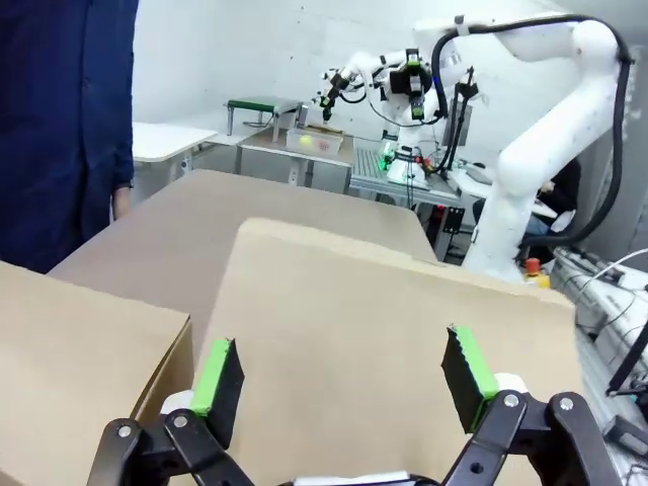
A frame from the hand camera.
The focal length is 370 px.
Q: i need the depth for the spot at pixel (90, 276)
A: 0.42 meters
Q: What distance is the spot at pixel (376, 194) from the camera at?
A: 1.89 meters
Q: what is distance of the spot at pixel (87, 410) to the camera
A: 0.17 meters
